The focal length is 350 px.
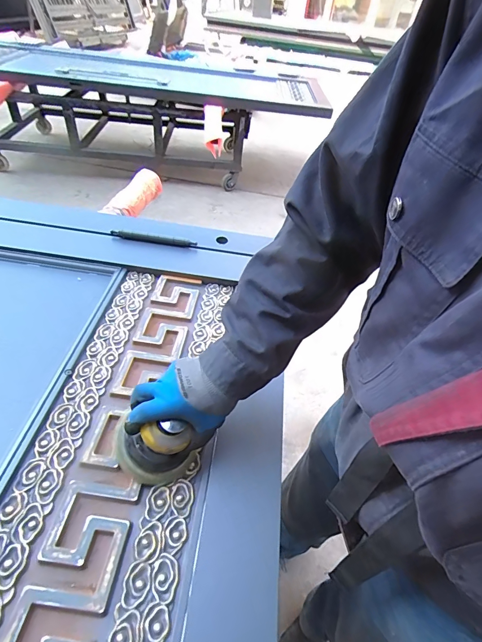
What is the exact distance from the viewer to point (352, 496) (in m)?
0.387

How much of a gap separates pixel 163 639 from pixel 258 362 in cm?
31.1

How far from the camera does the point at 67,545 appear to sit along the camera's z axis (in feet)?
1.398

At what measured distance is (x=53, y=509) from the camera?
450mm

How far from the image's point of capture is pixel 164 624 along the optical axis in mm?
384

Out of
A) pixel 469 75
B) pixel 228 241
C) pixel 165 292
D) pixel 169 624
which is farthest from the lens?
pixel 228 241

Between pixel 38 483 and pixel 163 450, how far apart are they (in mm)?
187

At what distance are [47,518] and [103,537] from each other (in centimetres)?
7.6

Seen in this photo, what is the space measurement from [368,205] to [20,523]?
543 millimetres

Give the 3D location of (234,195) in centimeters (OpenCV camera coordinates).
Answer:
(-5.3, -95.9, 271.0)

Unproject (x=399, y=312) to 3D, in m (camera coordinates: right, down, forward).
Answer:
(0.118, -0.006, 0.263)

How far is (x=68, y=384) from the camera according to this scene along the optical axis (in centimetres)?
57.8

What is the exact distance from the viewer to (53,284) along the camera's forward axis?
792 mm

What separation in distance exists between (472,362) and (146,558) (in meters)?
0.423

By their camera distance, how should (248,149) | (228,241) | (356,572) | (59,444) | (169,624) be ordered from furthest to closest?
1. (248,149)
2. (228,241)
3. (59,444)
4. (356,572)
5. (169,624)

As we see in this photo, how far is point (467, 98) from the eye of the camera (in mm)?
204

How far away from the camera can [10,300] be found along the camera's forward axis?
79.0cm

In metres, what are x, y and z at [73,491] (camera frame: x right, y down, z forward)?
(-0.218, 0.223, 0.463)

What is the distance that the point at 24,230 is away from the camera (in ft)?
2.803

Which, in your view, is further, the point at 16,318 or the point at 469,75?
the point at 16,318

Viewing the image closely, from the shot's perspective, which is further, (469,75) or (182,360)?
(182,360)

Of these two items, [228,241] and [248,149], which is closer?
[228,241]

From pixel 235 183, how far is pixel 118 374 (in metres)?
2.446
